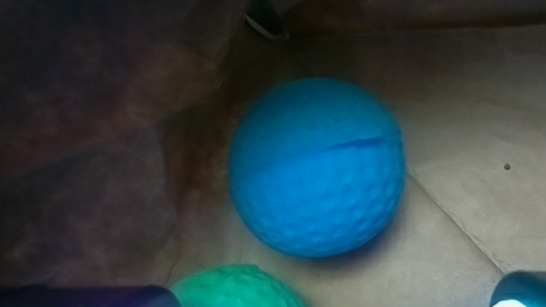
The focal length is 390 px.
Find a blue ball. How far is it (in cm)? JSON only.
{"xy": [317, 154], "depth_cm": 8.0}
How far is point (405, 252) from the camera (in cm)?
9.7
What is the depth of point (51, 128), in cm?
7.8
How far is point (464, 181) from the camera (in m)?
0.098
